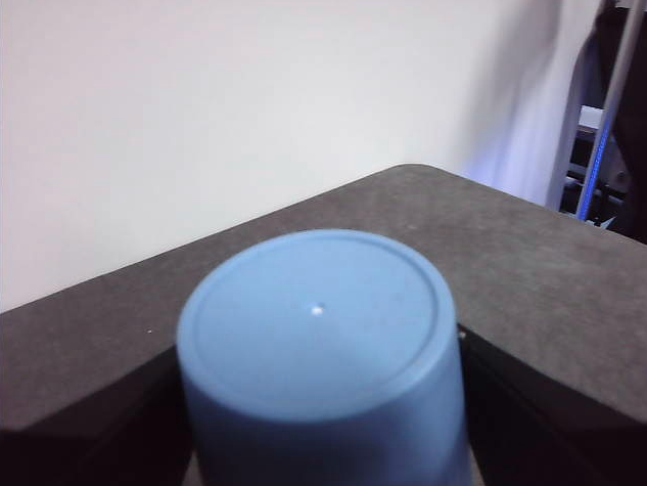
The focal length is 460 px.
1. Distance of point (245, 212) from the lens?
~0.690m
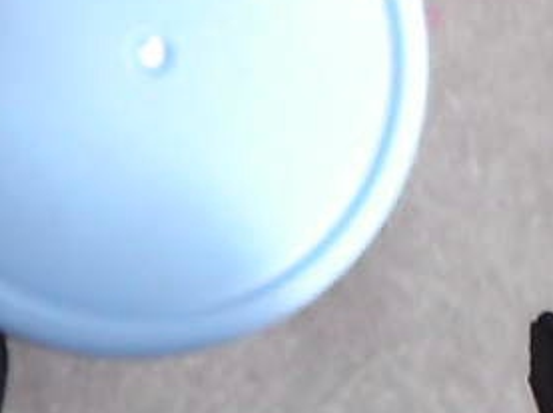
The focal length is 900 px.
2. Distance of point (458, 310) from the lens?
~0.243m
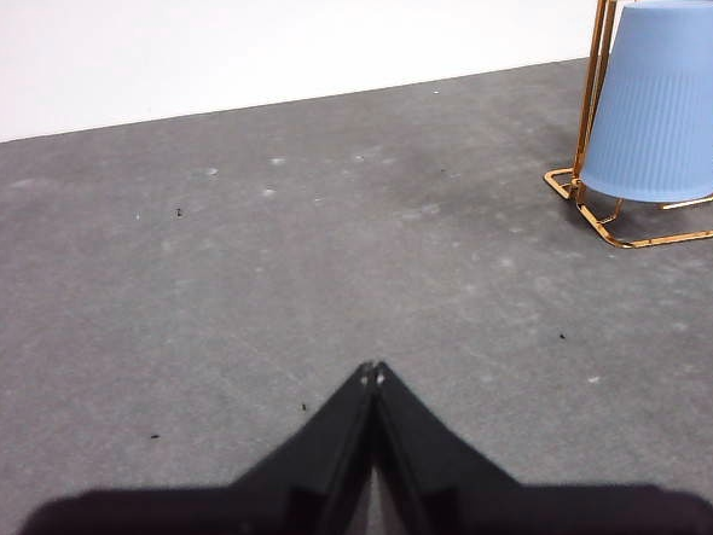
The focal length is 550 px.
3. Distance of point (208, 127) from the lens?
~0.642m
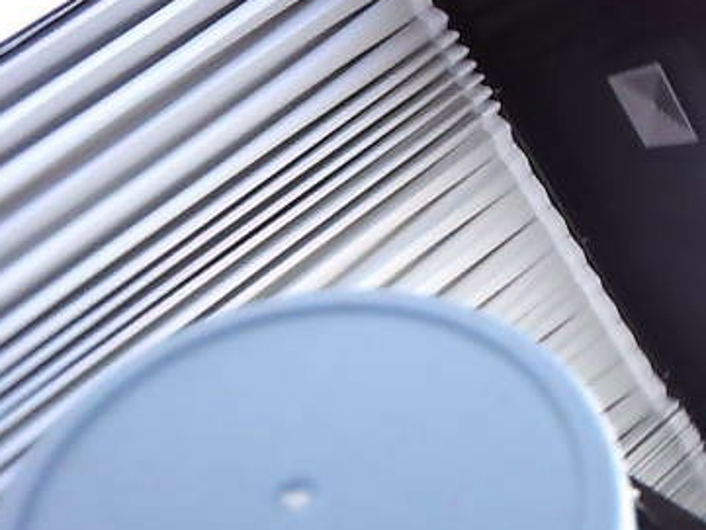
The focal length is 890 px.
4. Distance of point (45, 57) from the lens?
~2.745m
